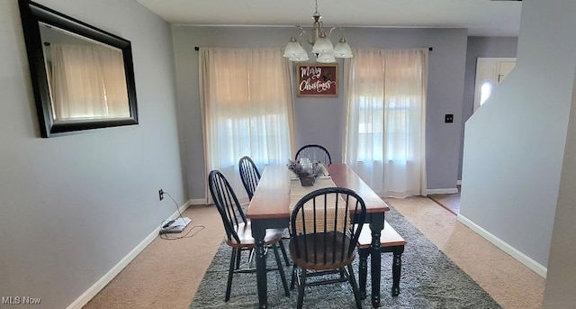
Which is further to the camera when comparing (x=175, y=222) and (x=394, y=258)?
(x=175, y=222)

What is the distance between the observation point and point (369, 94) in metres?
3.72

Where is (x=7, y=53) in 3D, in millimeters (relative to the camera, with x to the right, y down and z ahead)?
(-1449, -521, 1441)

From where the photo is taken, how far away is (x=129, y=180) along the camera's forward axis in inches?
97.3

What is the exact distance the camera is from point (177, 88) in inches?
142

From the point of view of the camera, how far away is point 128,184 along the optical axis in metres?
2.46

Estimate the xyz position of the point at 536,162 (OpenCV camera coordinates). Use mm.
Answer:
(1923, 63, 2154)

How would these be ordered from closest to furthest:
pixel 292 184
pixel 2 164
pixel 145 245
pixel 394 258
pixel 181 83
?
pixel 2 164, pixel 394 258, pixel 292 184, pixel 145 245, pixel 181 83

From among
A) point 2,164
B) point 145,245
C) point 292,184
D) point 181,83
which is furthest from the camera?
point 181,83

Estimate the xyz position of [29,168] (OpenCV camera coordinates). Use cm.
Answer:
(-142, 8, 153)

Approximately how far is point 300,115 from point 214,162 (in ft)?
4.30

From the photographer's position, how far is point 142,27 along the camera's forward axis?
2.77 m

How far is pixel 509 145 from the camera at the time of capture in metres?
2.40

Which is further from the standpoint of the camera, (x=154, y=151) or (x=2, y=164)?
(x=154, y=151)

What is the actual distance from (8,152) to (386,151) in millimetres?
3708

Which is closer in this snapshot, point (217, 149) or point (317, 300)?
point (317, 300)

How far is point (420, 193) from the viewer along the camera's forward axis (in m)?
4.00

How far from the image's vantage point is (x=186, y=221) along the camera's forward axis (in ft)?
10.6

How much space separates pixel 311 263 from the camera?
1625 mm

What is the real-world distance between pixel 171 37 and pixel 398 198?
3678 millimetres

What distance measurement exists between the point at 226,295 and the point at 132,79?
1.99 meters

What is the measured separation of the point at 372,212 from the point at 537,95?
5.53ft

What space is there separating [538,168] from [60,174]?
3.37 meters
